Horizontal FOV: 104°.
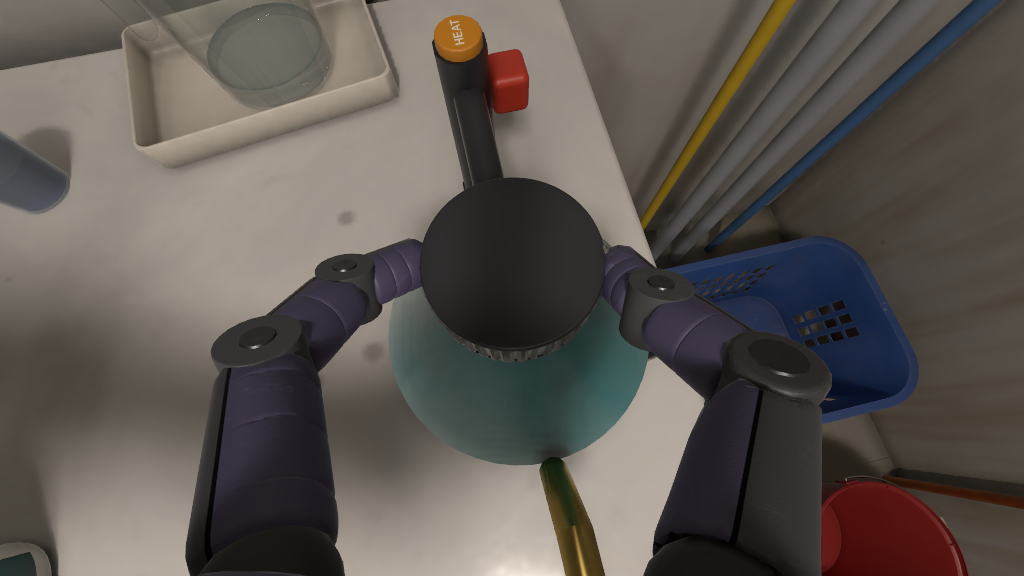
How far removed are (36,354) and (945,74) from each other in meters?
1.319

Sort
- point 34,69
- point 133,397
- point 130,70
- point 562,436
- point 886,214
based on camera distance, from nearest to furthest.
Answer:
point 562,436 → point 133,397 → point 130,70 → point 34,69 → point 886,214

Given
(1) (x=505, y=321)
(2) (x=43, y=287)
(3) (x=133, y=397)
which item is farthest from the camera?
(2) (x=43, y=287)

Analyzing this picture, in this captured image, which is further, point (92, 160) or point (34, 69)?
point (34, 69)

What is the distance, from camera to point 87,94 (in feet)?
1.222

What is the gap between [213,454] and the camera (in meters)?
0.064

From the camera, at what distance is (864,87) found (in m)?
0.789

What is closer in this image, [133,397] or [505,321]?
[505,321]

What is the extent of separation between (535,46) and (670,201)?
809 millimetres

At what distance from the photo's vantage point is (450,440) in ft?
0.650

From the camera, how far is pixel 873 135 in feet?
2.975

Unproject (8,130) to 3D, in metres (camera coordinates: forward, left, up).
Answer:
(0.361, 0.449, 0.140)

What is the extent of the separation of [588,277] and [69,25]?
58.1 cm

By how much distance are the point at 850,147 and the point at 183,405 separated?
1.310m

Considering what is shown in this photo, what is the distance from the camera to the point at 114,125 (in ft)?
1.185

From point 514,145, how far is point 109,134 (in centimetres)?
35.8

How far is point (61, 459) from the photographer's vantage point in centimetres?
27.6

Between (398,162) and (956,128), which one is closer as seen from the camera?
(398,162)

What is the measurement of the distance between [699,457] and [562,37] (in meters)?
0.414

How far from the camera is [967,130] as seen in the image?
738mm

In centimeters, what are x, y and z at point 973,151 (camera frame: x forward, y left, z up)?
(73.7, -83.9, 24.8)

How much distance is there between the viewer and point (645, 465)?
0.269m

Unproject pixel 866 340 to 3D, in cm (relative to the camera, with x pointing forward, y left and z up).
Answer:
(93.6, -81.9, -12.1)
